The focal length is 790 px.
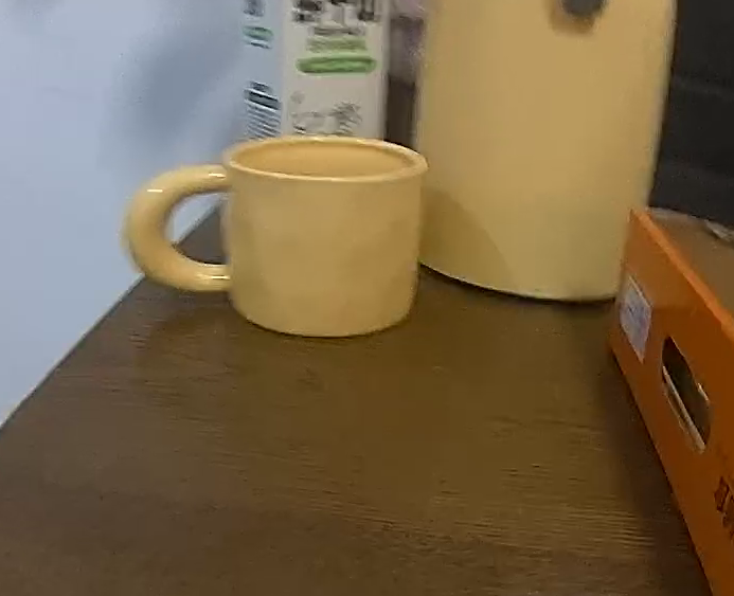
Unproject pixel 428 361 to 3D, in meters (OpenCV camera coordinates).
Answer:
(0.027, 0.028, 0.352)

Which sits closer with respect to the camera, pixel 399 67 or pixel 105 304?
pixel 399 67

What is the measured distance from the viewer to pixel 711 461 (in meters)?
0.233

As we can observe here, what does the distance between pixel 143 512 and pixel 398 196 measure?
181 mm

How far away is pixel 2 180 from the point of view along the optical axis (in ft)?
2.388

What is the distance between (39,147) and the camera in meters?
0.710

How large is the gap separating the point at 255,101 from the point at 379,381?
0.855 ft

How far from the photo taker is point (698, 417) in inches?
9.84

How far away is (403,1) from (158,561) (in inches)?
15.37

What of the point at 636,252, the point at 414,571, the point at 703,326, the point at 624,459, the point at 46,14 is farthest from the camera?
the point at 46,14

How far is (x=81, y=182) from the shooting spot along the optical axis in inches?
28.27

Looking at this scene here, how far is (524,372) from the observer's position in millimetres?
349

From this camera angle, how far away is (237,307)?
0.380 m

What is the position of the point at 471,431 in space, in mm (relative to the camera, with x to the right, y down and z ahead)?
(41, 51, 301)

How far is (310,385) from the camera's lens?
1.064 ft

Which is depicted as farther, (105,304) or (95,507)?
(105,304)

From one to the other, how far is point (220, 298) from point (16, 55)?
445 mm

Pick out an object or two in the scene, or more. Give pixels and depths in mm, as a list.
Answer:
- yellow mug (318, 236): 346 mm
- box (720, 469): 226 mm
